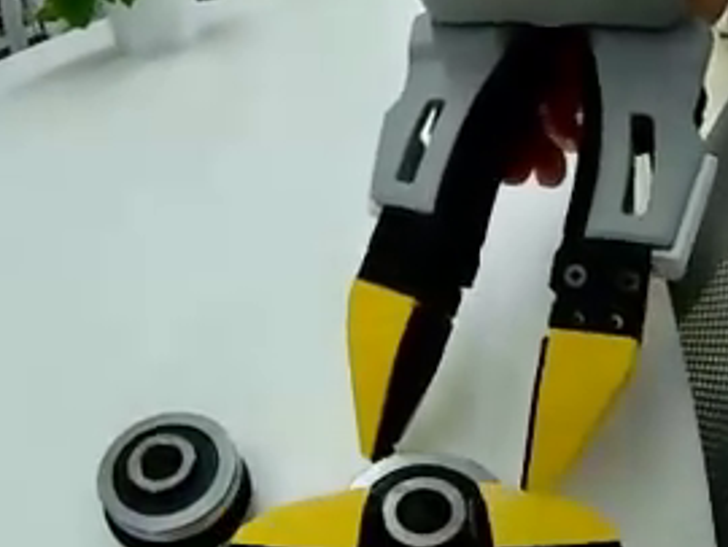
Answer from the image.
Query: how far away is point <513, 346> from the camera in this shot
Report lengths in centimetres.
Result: 19.5 centimetres
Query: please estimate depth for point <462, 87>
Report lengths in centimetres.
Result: 15.0 centimetres
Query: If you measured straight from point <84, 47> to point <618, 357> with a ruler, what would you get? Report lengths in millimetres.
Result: 1062 millimetres
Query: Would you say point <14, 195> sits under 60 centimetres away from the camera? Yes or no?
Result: Yes
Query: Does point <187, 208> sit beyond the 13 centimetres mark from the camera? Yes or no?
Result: Yes
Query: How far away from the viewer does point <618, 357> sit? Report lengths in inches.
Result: 4.6 inches
